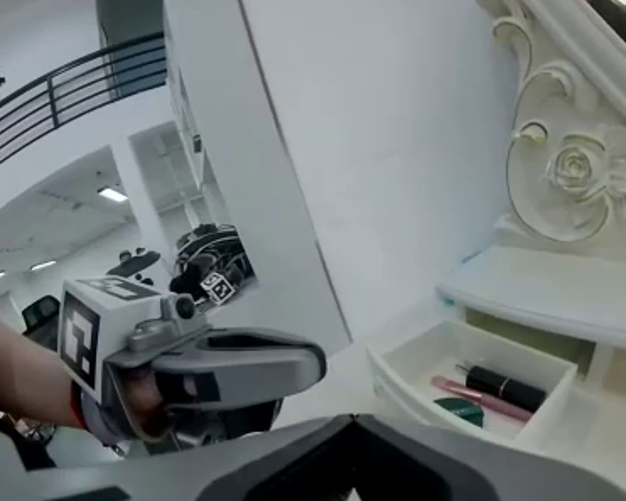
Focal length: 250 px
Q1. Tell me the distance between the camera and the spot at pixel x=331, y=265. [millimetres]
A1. 920 mm

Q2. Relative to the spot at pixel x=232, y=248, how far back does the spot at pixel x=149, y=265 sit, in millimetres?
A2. 960 mm

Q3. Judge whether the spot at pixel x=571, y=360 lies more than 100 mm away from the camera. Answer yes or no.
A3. yes

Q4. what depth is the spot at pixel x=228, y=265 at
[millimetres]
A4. 958 mm

